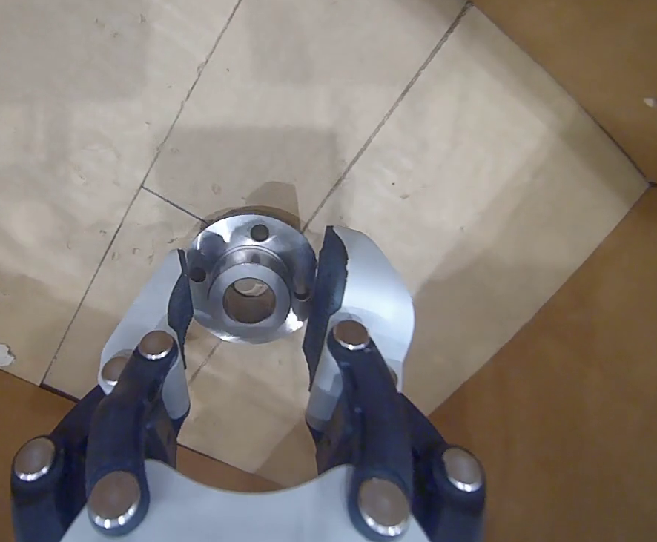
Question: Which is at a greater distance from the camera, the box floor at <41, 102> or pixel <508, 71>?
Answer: Pixel <508, 71>.

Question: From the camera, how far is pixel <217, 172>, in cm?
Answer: The camera is 12.2 cm from pixel <217, 172>.

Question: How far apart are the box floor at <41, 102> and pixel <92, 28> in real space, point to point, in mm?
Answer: Looks like 29 mm.

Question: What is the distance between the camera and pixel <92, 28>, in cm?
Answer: I'd estimate 9.4 cm.

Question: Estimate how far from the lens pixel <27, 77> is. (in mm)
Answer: I'd say 93 mm.

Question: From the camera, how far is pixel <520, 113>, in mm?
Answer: The depth is 141 mm.

